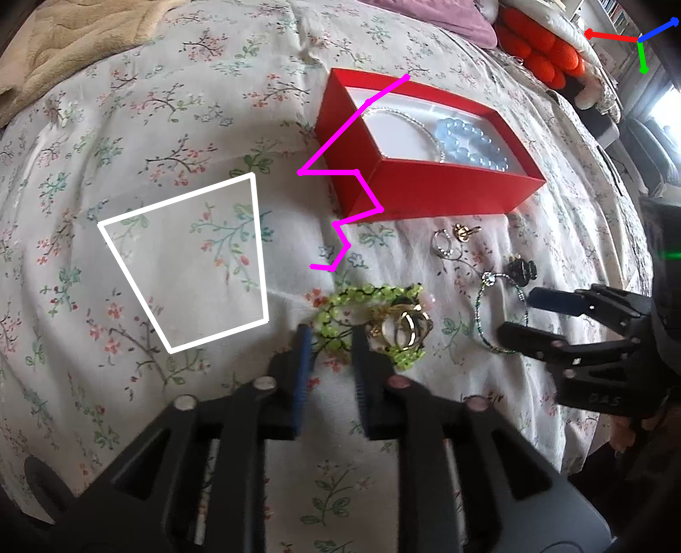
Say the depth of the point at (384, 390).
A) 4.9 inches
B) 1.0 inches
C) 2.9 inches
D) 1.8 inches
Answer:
C
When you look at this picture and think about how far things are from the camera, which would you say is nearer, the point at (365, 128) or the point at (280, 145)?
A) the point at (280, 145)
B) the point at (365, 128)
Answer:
B
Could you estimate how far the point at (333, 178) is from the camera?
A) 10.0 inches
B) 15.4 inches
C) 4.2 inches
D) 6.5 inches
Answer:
D
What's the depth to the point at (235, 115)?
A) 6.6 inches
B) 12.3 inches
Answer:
A
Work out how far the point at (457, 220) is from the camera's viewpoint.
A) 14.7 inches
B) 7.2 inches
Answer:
B
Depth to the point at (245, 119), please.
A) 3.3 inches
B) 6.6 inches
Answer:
B
